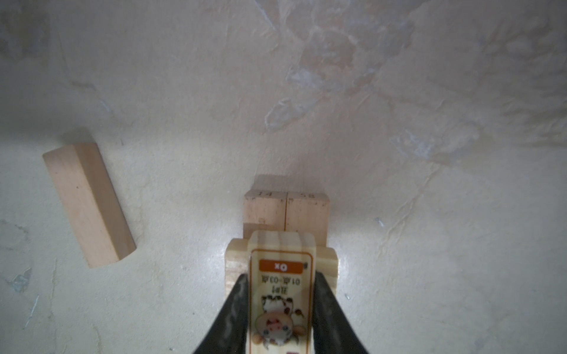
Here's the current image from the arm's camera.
Q1. What depth would a depth sensor at the camera report for the printed pale-wood block at (280, 253)? Reply in plain English.
A1. Looking through the camera, the printed pale-wood block at (280, 253) is about 3.4 inches away.

Q2. How far back from the lens is the spot at (212, 151)? Reply in plain English.
A2. Relative to the camera, the spot at (212, 151) sits at a depth of 5.0 inches.

Q3. what depth is the spot at (257, 58) at
Reply in plain English.
A3. The distance from the camera to the spot at (257, 58) is 4.6 inches.

Q4. how far apart the spot at (257, 58) and the printed pale-wood block at (280, 253)
Reply in plain English.
A4. The straight-line distance between the spot at (257, 58) and the printed pale-wood block at (280, 253) is 4.0 inches.

